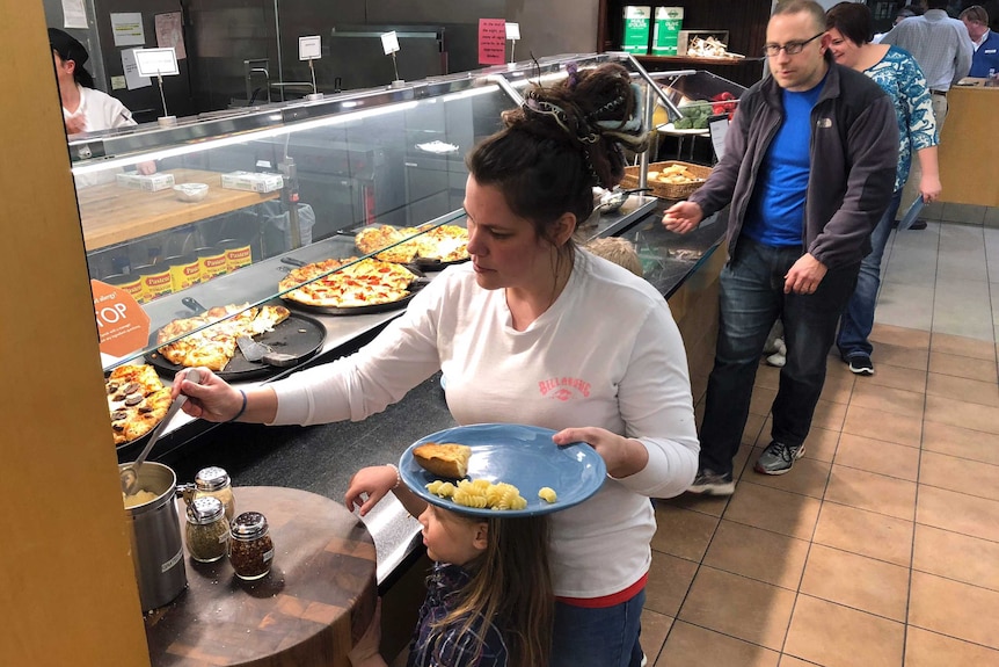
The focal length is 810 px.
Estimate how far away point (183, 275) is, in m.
2.010
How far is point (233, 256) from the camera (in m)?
2.149
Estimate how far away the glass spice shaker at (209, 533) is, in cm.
141.9
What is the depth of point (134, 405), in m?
1.951
